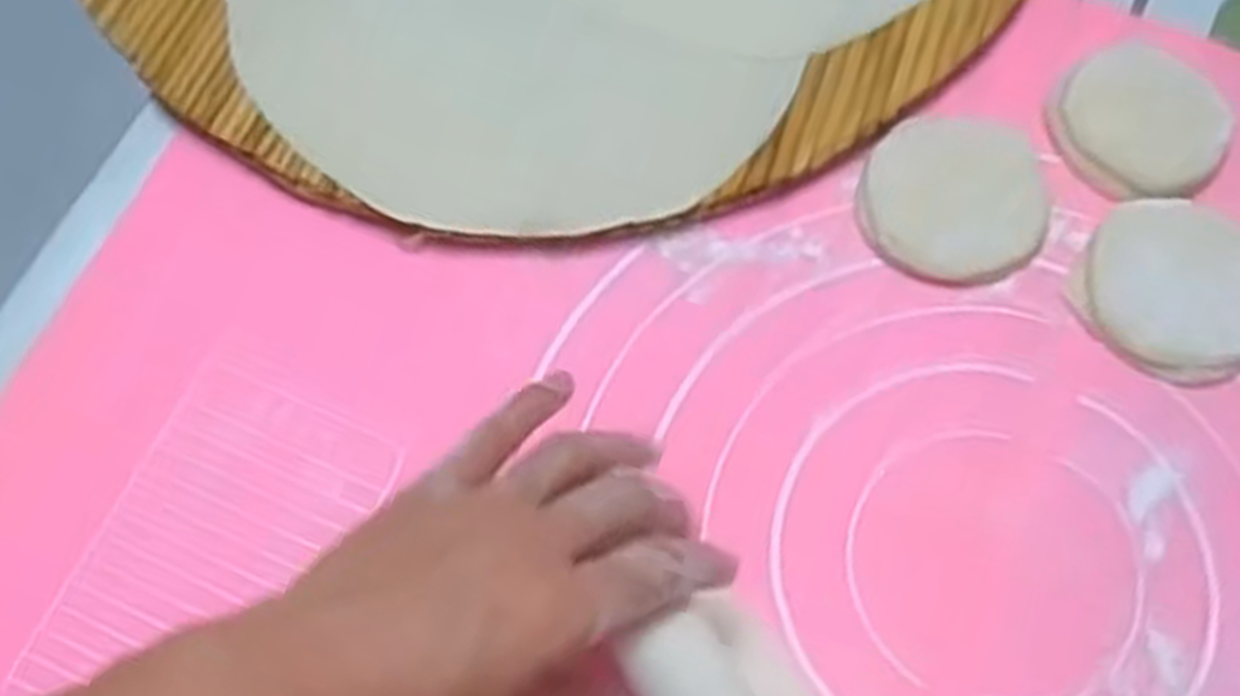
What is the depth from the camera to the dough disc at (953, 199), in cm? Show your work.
Edges: (856, 202), (1051, 203)
True size across the line of sight ≈ 7.6 cm
Size in pixels = √((1051 − 856)² + (203 − 202)²) = 195 px
Focal length ≈ 1330 px
Distance = focal length × true size / size in pixels = 1330 × 7.6 / 195 = 51.8 cm
